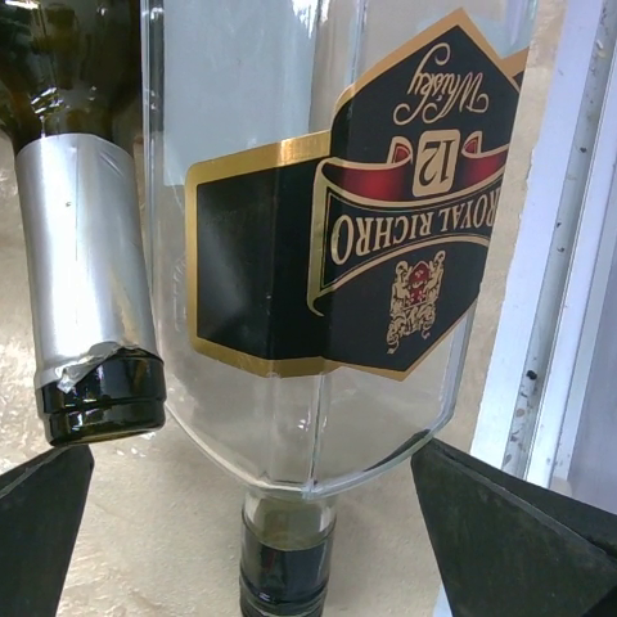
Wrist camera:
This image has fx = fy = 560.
1. Which way, rightward or leftward in the camera's view, must the bottle at (31, 58) be slid to knock into the label at (342, 215)?
Rightward
2. To widen the gap between the label at (342, 215) and the bottle at (31, 58), which way in the picture should the label at (342, 215) be slid, right or left?
Right
